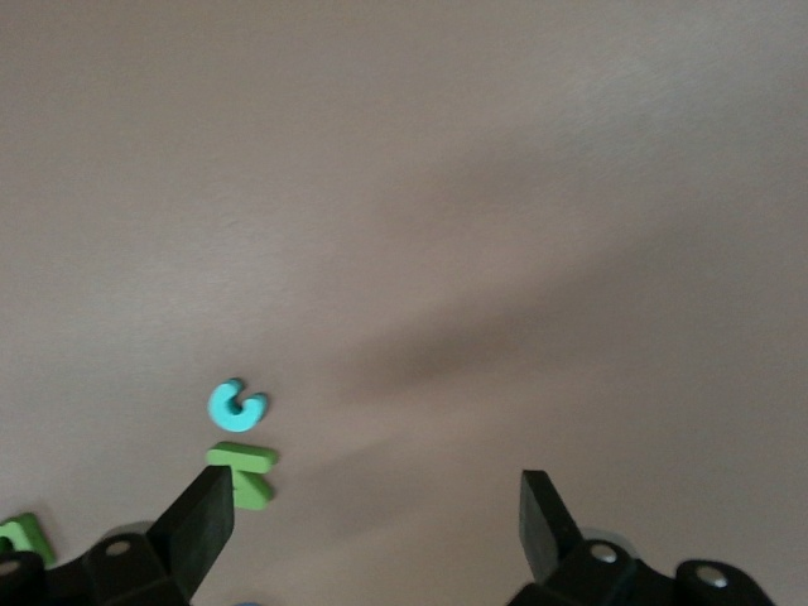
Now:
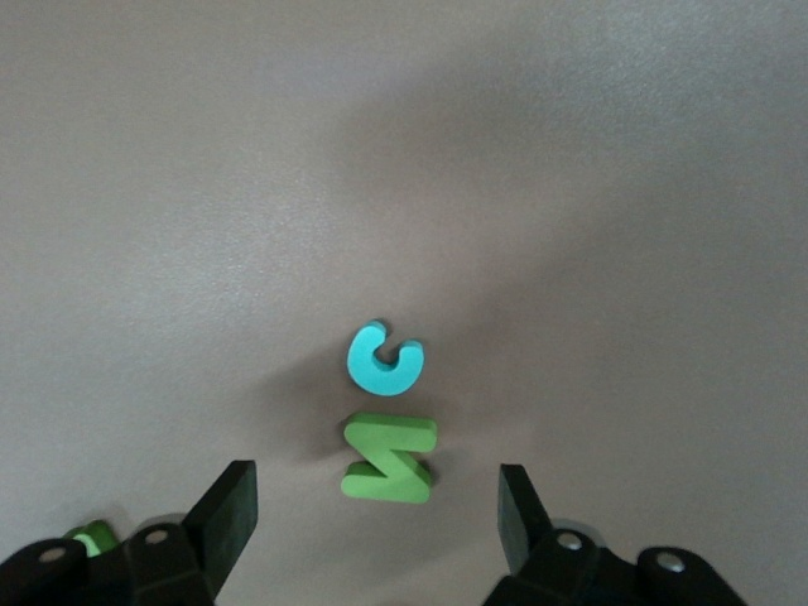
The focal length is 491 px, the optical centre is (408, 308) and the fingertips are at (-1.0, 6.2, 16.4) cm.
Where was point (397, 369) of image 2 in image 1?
[243, 413]
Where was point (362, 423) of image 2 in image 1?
[218, 450]
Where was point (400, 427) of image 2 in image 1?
[244, 454]
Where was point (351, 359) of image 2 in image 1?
[211, 405]
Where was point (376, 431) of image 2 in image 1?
[227, 456]
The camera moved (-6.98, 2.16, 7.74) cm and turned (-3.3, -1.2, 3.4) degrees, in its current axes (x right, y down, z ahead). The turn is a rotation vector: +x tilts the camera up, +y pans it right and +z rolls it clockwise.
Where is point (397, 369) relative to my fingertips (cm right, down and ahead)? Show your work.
Same point in image 1: (243, 413)
Lens distortion: small
Without the rotation = (243, 413) rotated by (3.3, 1.2, -3.4) degrees = (262, 392)
Disparity in x = 262 - 397 = -135 px
Pixels from centre = 262 - 408 = -146 px
Depth = (focal length * move right - pixels from centre * move ahead) / disparity = (491 * (-6.98) - (-146) * 7.74) / (-135) = (-3427.18 - (-1130.04)) / (-135) = -2297.14 / (-135) = 17.0 cm
Right of the camera = (x - centre x) * depth / focal length = (397 - 408) * 17.0 / 491 = -0.4 cm
Down from the camera = (y - centre y) * depth / focal length = (369 - 308) * 17.0 / 491 = 2.1 cm
From the fingertips = (right, down, depth) - fingertips = (-0.4, 2.1, 17.0) - (-1.0, 6.2, 16.4) = (0.6, -4.1, 0.6) cm
Between the fingers? no
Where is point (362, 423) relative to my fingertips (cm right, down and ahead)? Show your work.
Same point in image 1: (218, 450)
Lens distortion: small
Without the rotation = (218, 450) rotated by (3.3, 1.2, -3.4) degrees = (240, 429)
Disparity in x = 240 - 362 = -122 px
Pixels from centre = 240 - 408 = -168 px
Depth = (focal length * move right - pixels from centre * move ahead) / disparity = (491 * (-6.98) - (-168) * 7.74) / (-122) = (-3427.18 - (-1300.32)) / (-122) = -2126.86 / (-122) = 17.4 cm
Right of the camera = (x - centre x) * depth / focal length = (362 - 408) * 17.4 / 491 = -1.6 cm
Down from the camera = (y - centre y) * depth / focal length = (423 - 308) * 17.4 / 491 = 4.1 cm
From the fingertips = (right, down, depth) - fingertips = (-1.6, 4.1, 17.4) - (-1.0, 6.2, 16.4) = (-0.6, -2.1, 1.0) cm
Between the fingers? no
